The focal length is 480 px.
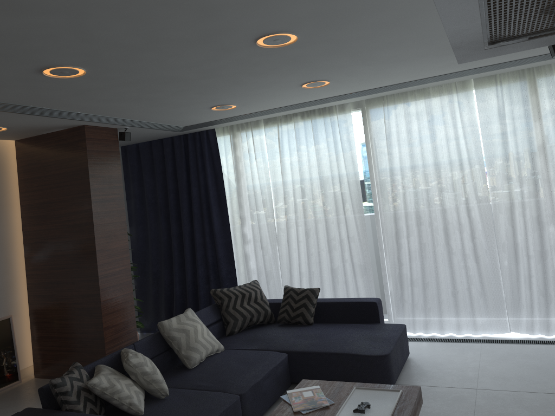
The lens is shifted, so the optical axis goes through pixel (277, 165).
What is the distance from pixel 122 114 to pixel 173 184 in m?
1.96

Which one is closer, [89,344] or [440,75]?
[440,75]

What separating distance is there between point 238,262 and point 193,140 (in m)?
1.68

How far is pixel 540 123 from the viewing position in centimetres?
456

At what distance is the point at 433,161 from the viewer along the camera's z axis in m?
4.96

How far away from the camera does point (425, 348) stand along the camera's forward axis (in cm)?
462

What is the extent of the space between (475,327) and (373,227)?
1.42 m

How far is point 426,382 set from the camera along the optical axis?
385cm

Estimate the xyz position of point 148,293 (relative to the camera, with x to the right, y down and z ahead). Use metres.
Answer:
(-1.75, 1.75, 6.51)

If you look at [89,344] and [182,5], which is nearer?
[182,5]

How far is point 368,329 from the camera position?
437 centimetres

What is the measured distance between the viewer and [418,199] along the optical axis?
16.4 ft

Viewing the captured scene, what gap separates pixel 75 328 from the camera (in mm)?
4835

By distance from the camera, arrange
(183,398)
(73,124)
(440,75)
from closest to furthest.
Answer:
(183,398) < (440,75) < (73,124)

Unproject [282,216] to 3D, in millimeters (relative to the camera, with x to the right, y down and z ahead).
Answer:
(56, 623, 5775)

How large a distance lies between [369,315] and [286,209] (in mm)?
1593

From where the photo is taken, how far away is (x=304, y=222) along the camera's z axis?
560 centimetres

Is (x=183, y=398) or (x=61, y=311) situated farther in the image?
(x=61, y=311)

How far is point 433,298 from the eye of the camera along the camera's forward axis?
4980 mm

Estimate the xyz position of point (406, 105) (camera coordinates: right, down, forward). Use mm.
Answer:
(1361, -634, 5063)

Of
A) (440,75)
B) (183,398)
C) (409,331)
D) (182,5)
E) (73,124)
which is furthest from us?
(409,331)

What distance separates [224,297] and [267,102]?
2.01m

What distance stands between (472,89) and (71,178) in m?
4.17
